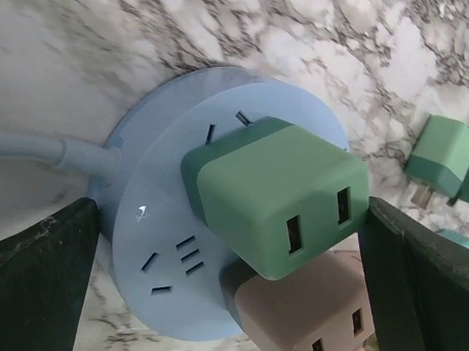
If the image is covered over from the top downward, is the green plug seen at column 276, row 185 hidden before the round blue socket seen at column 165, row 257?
yes
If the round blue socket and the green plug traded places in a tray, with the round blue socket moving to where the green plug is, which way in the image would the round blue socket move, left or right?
right
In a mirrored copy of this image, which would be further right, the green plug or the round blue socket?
the round blue socket
